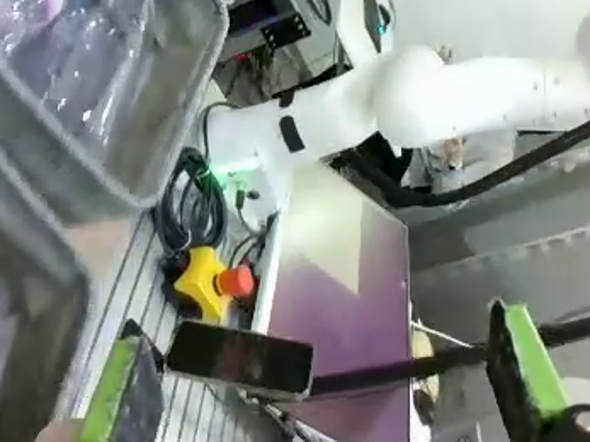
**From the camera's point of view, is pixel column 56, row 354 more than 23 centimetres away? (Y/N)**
Y

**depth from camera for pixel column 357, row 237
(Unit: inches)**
47

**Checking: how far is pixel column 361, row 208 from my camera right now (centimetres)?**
127

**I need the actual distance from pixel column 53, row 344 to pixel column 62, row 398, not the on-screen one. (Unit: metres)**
0.05

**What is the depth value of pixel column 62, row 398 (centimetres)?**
31

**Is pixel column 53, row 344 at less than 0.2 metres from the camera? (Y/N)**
N

